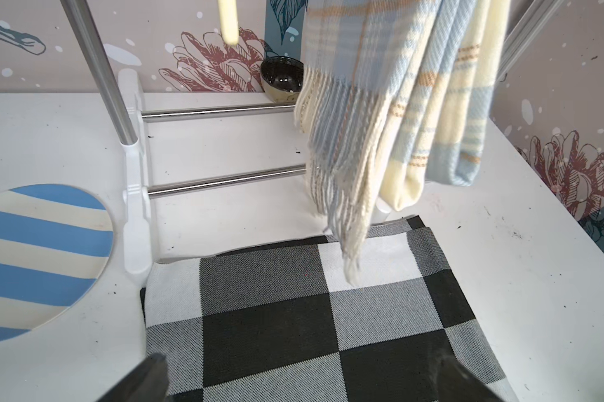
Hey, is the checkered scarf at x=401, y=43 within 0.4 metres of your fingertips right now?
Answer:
yep
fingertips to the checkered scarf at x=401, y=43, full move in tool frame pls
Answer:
right 0.066 metres, up 0.098 metres, forward 0.154 metres
